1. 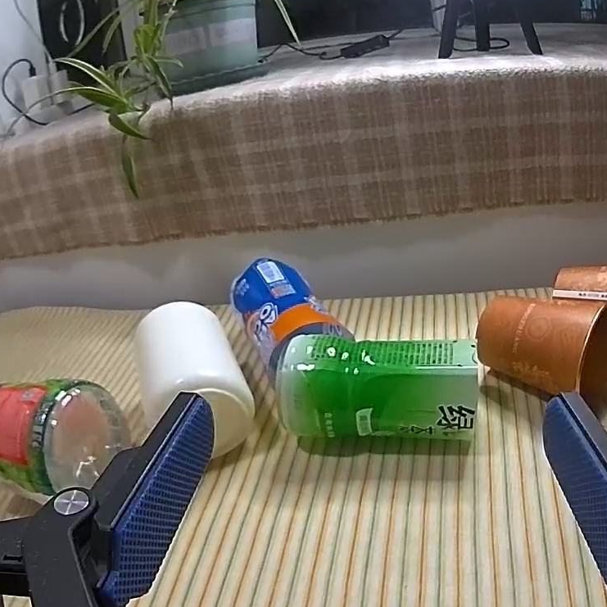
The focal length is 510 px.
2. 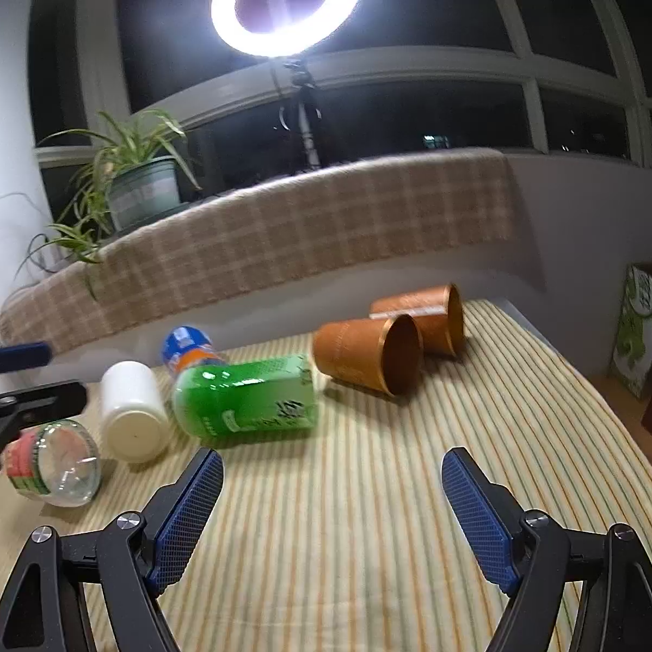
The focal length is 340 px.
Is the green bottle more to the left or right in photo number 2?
Left.

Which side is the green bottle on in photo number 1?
Right.

